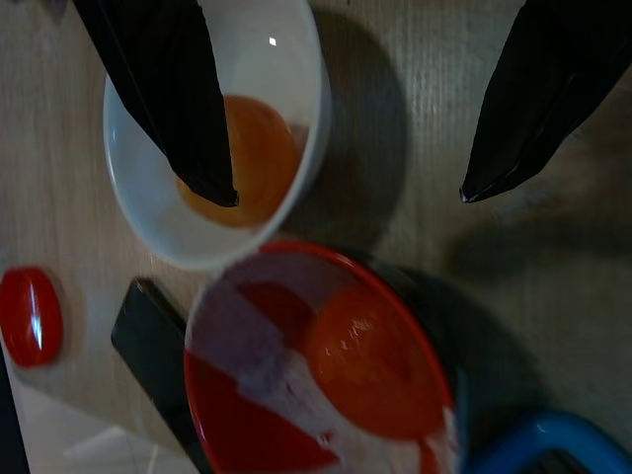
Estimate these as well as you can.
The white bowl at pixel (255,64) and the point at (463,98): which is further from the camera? white bowl at pixel (255,64)
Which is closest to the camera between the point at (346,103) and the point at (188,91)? point at (188,91)
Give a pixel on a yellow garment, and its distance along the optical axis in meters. yellow garment not found
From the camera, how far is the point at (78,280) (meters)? 0.380
